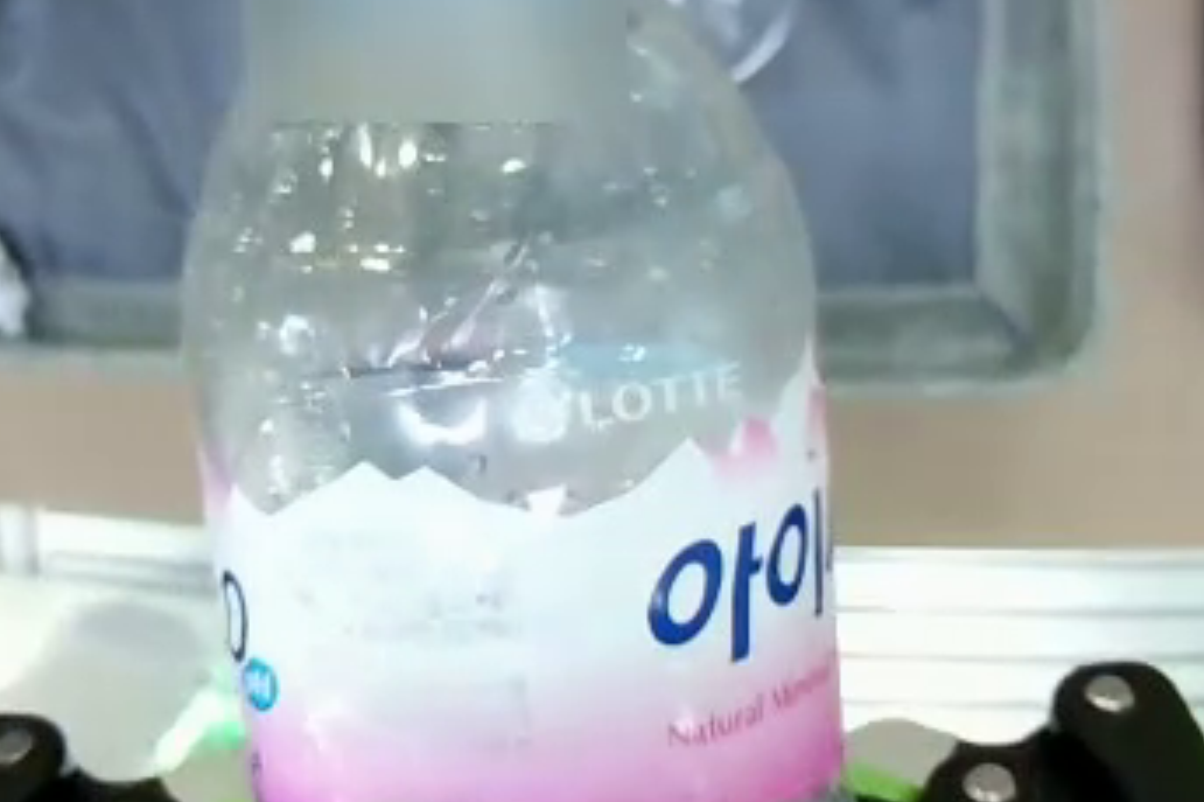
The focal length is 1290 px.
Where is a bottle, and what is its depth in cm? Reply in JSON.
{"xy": [498, 306], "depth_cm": 10.0}
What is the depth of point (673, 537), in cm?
10.0
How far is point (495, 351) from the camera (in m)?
0.099
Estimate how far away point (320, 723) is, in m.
0.101
